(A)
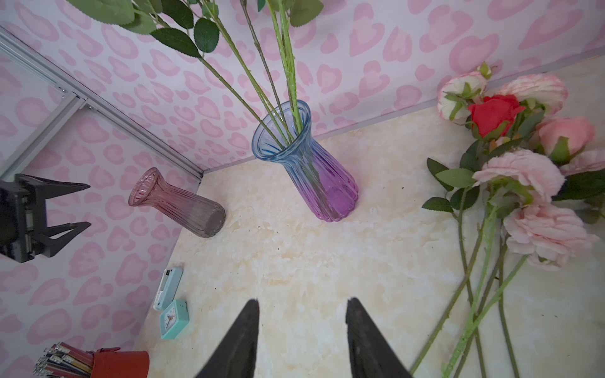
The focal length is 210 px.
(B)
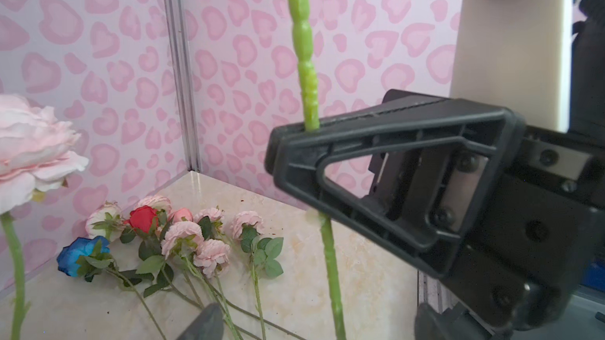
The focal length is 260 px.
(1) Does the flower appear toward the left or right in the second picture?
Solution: left
